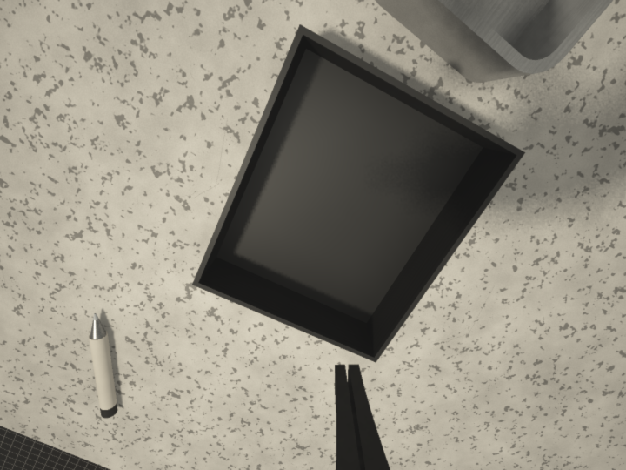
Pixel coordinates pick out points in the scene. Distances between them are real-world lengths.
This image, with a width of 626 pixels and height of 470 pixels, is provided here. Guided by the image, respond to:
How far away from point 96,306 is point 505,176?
351 millimetres

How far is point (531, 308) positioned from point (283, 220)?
0.236 m

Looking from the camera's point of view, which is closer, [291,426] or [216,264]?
[216,264]

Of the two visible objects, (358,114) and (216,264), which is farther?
(216,264)

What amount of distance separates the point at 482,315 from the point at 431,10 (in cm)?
24.7

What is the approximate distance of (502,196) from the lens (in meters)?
0.261

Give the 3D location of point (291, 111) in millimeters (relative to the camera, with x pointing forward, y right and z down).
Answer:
(239, -15, -89)

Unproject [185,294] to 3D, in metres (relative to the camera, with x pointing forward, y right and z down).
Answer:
(0.299, -0.115, 0.054)

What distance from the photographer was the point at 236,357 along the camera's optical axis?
32.3cm

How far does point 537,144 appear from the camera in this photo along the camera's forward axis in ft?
0.811

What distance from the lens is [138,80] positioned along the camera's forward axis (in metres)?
0.237

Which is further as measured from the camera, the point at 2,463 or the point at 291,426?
the point at 2,463

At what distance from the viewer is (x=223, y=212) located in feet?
0.723

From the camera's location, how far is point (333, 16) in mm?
221

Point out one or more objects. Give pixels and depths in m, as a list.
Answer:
- marker (103,368): 0.314 m
- tray (349,199): 0.262 m

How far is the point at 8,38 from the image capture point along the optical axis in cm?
22.9

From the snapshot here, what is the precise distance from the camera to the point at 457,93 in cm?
23.6

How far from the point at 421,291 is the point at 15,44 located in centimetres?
33.4
